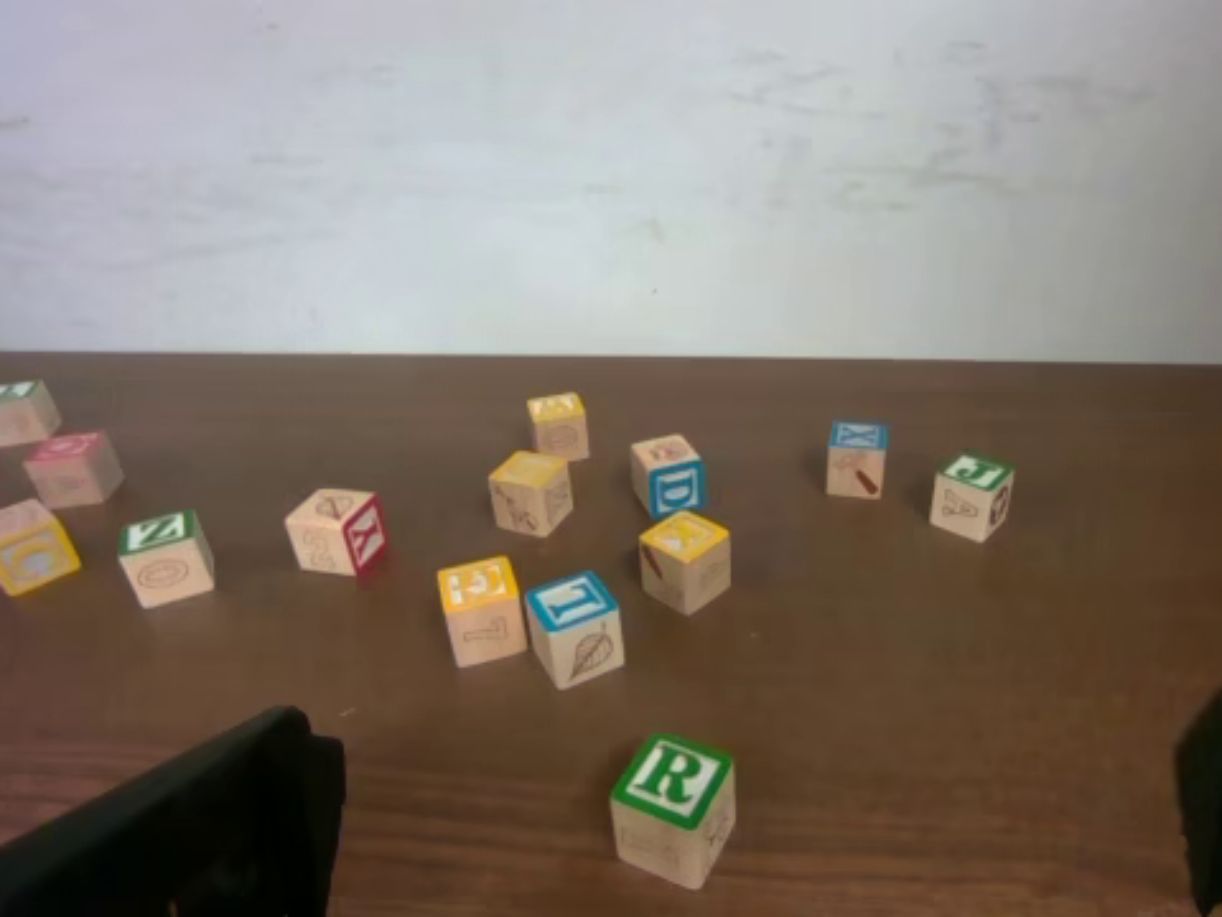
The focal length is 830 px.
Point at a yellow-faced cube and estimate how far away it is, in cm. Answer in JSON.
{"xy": [21, 538], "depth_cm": 38.8}
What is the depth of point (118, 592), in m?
0.394
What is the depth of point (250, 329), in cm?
64.4
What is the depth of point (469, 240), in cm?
59.9
